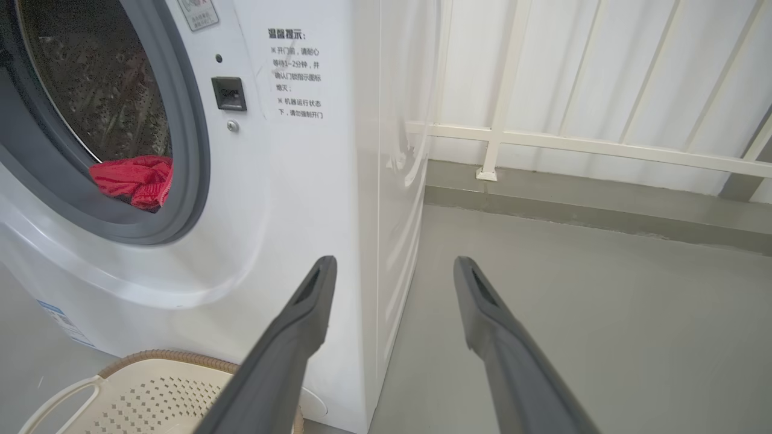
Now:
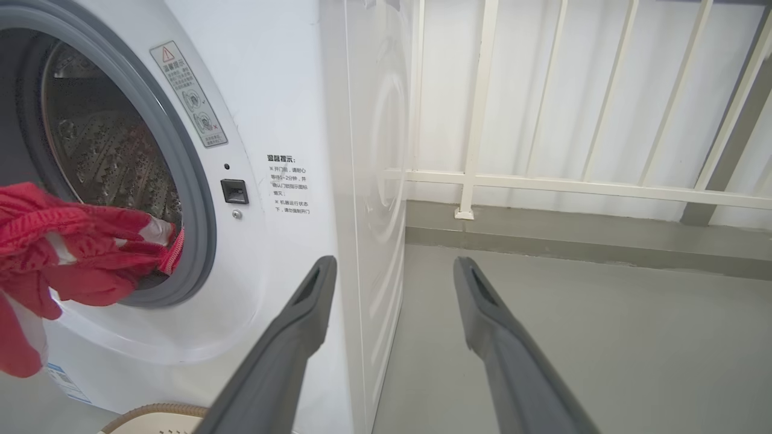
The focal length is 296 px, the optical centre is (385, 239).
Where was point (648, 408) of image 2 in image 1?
[675, 386]
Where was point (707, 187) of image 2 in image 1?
[758, 157]
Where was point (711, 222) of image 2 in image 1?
[754, 197]
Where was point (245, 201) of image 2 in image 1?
[241, 107]
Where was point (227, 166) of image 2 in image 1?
[219, 58]
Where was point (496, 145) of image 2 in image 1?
[528, 99]
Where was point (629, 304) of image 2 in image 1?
[659, 277]
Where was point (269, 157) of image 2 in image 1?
[270, 32]
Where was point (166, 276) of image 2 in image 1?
[155, 210]
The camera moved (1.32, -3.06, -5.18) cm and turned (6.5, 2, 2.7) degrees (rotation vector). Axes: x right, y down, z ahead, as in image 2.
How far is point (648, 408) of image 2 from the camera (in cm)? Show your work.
Same point in image 1: (675, 386)
Lens distortion: too large to triangulate
Depth ≈ 56.3 cm
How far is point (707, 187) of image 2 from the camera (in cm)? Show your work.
Same point in image 1: (758, 157)
Lens distortion: too large to triangulate
Depth ≈ 102.1 cm
